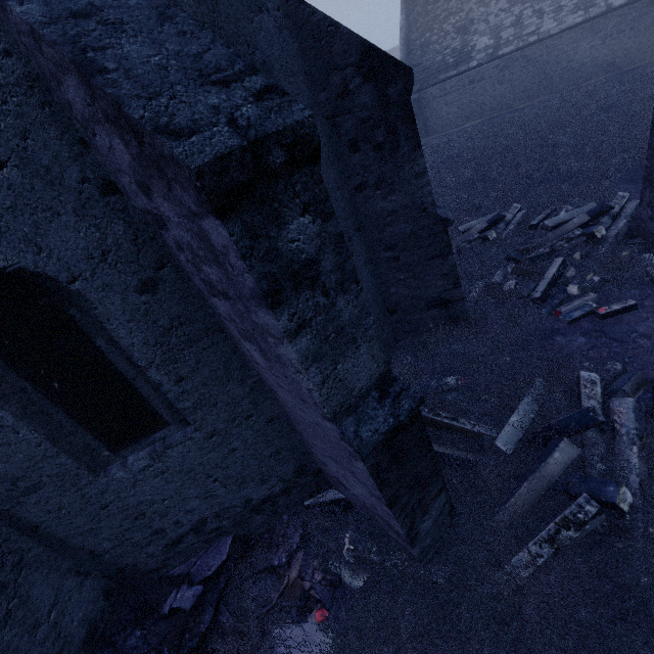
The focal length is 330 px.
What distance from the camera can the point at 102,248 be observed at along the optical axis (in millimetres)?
2223

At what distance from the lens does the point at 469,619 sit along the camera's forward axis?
2711 mm

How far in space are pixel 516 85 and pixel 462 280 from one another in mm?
20406

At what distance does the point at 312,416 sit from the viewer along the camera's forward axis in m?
2.51

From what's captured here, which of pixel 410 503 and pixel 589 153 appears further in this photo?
pixel 589 153

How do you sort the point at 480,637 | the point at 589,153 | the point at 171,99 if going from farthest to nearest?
the point at 589,153, the point at 480,637, the point at 171,99

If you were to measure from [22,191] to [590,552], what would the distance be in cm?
497

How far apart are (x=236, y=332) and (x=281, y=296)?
0.88 metres

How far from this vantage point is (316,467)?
12.6 feet

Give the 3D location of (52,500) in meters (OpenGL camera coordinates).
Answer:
(-2.50, -1.58, -2.98)

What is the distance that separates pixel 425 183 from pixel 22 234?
13.8 ft

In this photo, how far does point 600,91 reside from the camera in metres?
15.8

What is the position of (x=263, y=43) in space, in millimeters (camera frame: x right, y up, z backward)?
(-584, 2593, -2990)

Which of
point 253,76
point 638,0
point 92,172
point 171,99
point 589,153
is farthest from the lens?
point 638,0

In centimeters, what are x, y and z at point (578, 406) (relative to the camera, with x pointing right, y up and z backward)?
(278, -88, -361)

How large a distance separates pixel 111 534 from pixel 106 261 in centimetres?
290

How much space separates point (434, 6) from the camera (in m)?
21.3

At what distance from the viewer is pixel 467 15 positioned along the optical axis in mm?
20172

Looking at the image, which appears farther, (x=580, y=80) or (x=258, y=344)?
(x=580, y=80)

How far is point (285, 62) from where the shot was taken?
3.30m

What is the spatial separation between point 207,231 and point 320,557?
3.53 meters

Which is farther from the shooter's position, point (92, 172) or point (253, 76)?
point (92, 172)

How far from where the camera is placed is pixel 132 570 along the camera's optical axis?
3.69 meters
